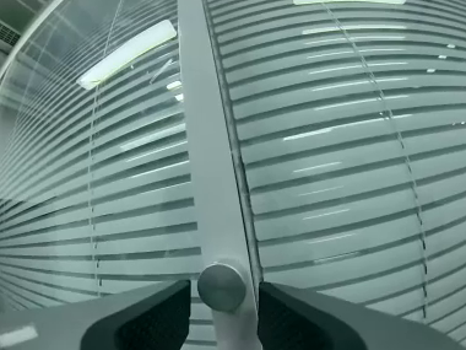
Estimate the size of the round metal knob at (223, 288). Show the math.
Physical span: about 3.0 cm
Edge pixels: (199, 276), (243, 298)
Apparent span = sqrt((243 - 199)^2 + (298 - 276)^2) = 49 px
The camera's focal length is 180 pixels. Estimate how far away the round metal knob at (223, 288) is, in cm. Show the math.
Depth = focal length * physical span / apparent span = 180 * 3.0 / 49 = 11.0 cm
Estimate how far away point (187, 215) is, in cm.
16.7
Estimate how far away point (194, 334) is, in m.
0.15
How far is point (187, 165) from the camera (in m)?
0.17
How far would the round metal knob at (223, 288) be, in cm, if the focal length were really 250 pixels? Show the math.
Depth = focal length * physical span / apparent span = 250 * 3.0 / 49 = 15.3 cm
